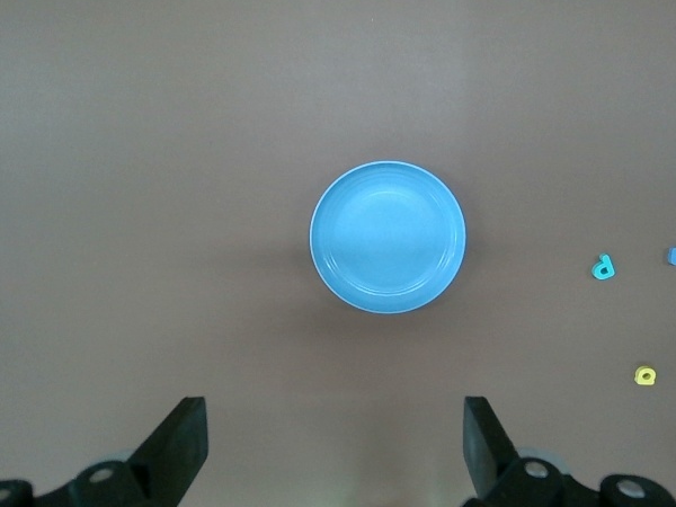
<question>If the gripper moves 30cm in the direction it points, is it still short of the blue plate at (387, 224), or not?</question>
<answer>Yes.</answer>
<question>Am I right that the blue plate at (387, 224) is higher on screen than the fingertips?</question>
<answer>Yes.</answer>
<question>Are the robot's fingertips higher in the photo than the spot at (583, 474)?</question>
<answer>Yes.</answer>
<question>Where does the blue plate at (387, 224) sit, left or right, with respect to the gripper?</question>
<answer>Right.</answer>
